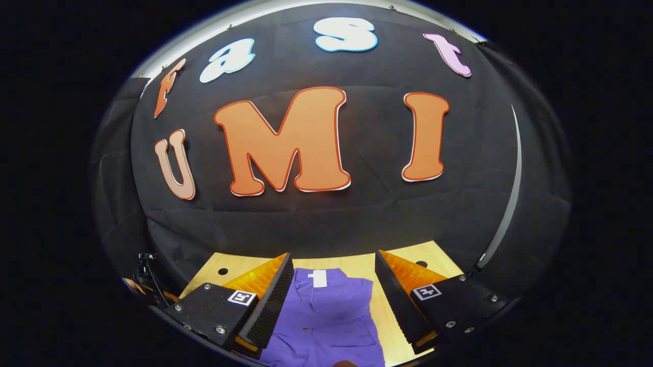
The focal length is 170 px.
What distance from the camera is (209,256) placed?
62.0 centimetres

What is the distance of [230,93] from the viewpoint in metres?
0.313

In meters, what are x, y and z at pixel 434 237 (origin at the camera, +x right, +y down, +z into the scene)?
(0.506, 0.260, 0.614)

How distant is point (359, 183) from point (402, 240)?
0.379 m

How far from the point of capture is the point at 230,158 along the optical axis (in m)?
0.390

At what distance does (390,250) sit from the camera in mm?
634

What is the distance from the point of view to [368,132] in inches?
14.85

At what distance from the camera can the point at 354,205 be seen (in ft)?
1.594

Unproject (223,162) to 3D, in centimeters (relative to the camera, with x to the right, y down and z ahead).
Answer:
(-30.2, -8.5, 39.9)

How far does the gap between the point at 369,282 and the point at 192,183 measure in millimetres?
737

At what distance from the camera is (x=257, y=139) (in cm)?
36.8

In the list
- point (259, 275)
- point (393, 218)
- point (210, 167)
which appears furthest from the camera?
point (393, 218)

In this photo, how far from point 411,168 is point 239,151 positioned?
0.485 meters

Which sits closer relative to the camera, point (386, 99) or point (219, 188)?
point (386, 99)

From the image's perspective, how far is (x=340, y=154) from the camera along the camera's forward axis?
40.1 centimetres

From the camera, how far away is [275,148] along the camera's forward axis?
1.254 feet

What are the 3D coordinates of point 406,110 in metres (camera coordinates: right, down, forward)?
(0.208, -0.233, 0.348)

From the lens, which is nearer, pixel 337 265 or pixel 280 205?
pixel 280 205

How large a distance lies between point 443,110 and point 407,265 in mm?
494

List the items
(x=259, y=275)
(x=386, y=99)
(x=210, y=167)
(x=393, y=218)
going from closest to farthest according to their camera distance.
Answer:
(x=259, y=275)
(x=386, y=99)
(x=210, y=167)
(x=393, y=218)

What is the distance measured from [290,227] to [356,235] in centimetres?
23.9

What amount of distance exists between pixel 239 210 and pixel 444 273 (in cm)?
79.8

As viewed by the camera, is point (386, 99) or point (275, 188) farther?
point (275, 188)
